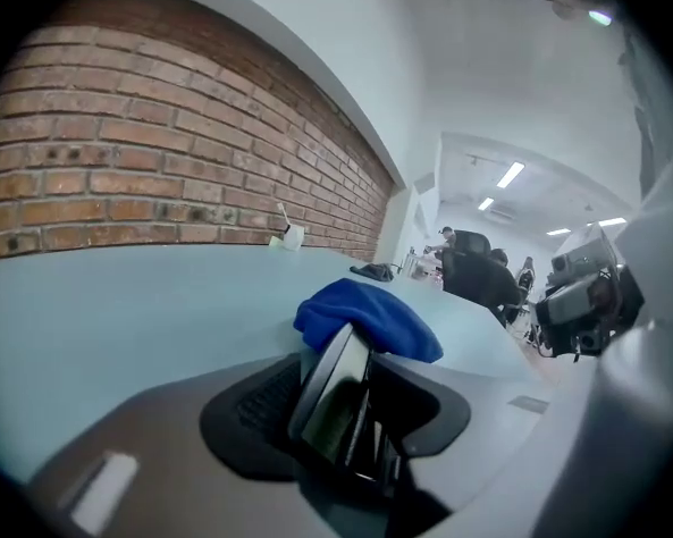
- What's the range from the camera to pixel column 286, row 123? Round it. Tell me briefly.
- Roughly 51 cm.
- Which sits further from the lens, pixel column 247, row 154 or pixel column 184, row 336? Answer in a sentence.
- Pixel column 247, row 154 lies farther out.
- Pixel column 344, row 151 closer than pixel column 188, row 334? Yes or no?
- no
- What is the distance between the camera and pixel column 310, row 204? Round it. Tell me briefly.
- Roughly 77 cm from the viewpoint.
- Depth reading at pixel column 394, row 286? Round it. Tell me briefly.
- Estimated at 52 cm.
